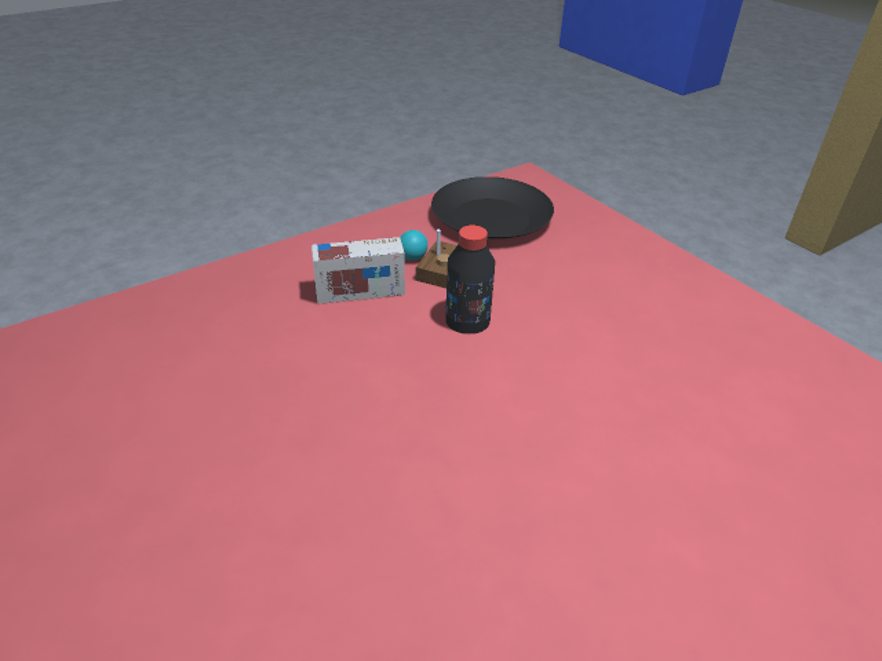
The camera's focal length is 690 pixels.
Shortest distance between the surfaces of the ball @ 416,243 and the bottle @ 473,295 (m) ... 0.101m
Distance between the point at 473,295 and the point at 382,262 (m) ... 0.124m
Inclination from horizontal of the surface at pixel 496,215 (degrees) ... 0°
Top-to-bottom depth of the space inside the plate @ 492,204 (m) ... 0.020m
